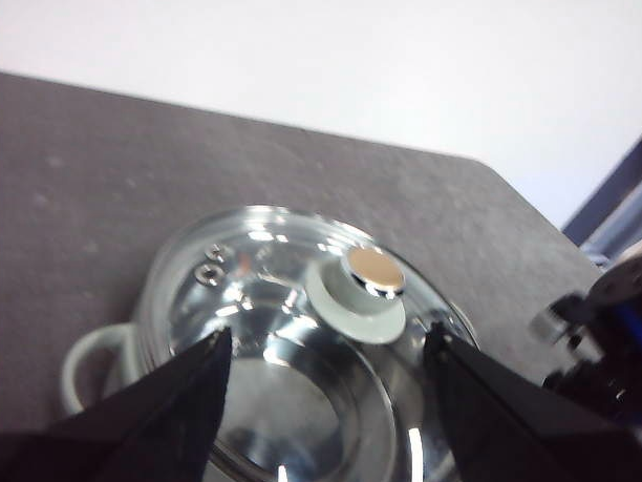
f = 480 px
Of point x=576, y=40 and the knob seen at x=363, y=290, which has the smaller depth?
The knob seen at x=363, y=290 is the nearer one.
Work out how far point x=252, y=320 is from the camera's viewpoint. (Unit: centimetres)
That's 38.8 cm.
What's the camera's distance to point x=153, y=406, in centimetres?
About 7.5 cm.
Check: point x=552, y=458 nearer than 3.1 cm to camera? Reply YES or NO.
NO
